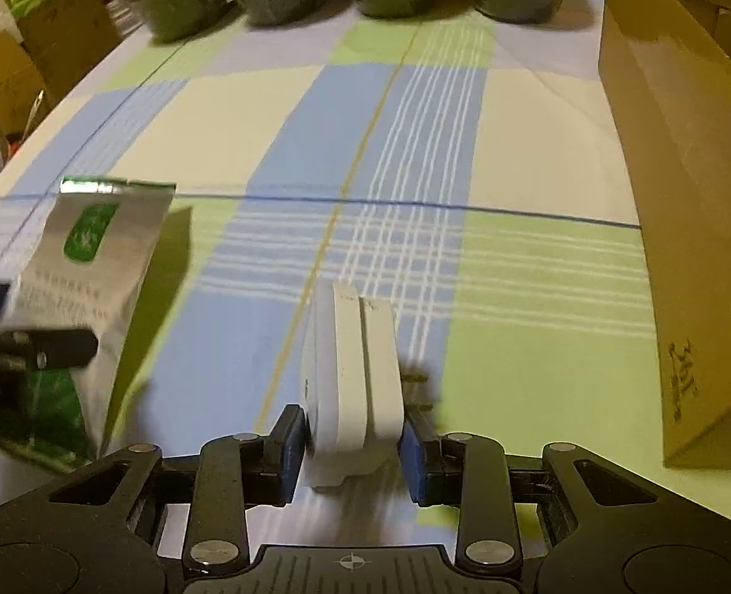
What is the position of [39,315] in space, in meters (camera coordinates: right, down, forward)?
(-0.162, 0.008, 0.194)

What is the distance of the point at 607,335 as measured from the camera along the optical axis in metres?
0.21

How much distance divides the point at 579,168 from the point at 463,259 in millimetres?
111

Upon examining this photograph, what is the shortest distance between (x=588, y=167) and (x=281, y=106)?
240 mm

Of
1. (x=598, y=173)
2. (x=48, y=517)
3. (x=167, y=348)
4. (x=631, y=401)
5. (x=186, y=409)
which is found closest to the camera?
(x=48, y=517)

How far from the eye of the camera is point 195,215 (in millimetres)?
295

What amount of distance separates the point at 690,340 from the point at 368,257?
166mm

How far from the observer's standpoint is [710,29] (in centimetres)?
26.3

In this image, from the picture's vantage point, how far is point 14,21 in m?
0.73

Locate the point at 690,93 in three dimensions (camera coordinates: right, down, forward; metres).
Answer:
(0.140, -0.087, 0.152)

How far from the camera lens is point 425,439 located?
0.11 meters

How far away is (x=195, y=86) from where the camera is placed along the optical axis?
0.41 meters

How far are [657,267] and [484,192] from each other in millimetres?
111

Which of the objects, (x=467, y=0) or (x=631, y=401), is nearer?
(x=631, y=401)

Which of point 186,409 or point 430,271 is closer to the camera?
point 186,409

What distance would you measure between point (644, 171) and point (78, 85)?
62.7 cm

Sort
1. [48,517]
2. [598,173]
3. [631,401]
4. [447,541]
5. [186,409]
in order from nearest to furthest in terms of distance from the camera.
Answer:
[48,517] → [447,541] → [631,401] → [186,409] → [598,173]

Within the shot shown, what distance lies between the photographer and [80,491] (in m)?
0.07

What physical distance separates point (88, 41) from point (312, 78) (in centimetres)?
111.0

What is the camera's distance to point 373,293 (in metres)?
0.24

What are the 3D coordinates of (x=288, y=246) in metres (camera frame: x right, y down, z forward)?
(-0.044, -0.029, 0.267)

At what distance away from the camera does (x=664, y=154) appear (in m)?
0.19
